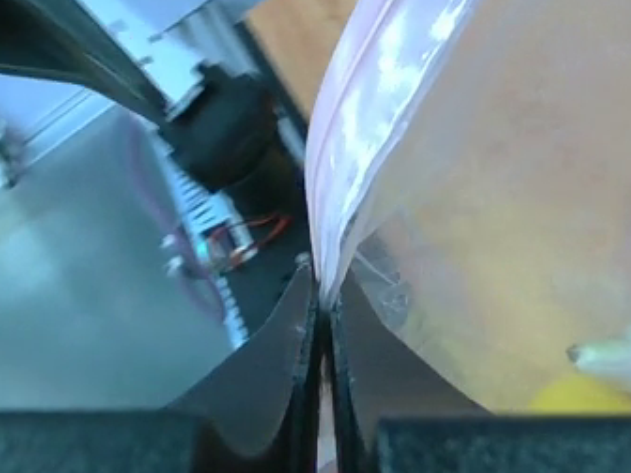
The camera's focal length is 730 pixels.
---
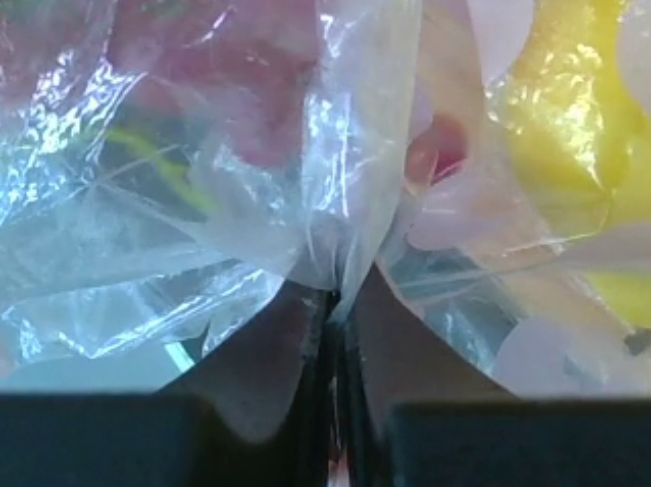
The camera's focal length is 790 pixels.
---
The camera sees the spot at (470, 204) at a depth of 19.1 centimeters.
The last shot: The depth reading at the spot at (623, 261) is 18.7 centimeters.
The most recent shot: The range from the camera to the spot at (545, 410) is 3.4 centimeters.
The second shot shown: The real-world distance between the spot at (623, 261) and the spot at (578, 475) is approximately 16.6 centimeters.
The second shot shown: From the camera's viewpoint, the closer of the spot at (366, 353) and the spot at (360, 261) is the spot at (366, 353).
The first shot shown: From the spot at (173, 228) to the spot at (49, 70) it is 54.1 centimeters.
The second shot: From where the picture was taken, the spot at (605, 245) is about 18.5 centimeters away.
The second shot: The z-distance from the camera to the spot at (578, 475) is 3.2 centimeters.
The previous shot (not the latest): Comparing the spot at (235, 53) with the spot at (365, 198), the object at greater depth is the spot at (235, 53).
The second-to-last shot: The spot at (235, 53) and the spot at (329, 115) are 67.6 centimeters apart.
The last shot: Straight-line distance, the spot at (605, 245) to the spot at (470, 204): 3.3 centimeters.
